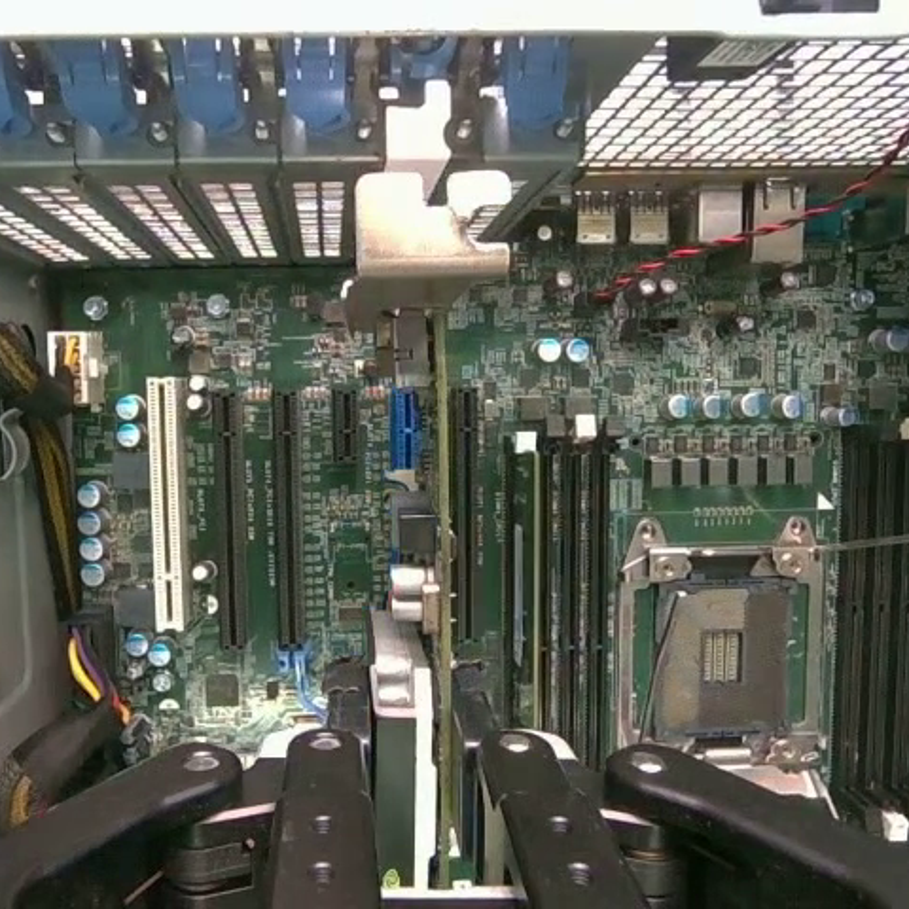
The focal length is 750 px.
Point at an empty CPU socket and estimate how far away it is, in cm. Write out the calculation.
Location: (724, 654)
Endpoints: (620, 638), (824, 638)
Apparent size = 824 - 620 = 204 px
True size ≈ 7.7 cm
Distance = focal length × true size / apparent size = 750 × 7.7 / 204 = 28.3 cm
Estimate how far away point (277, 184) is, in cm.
16.3
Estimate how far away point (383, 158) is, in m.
0.152
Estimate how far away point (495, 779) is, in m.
0.096
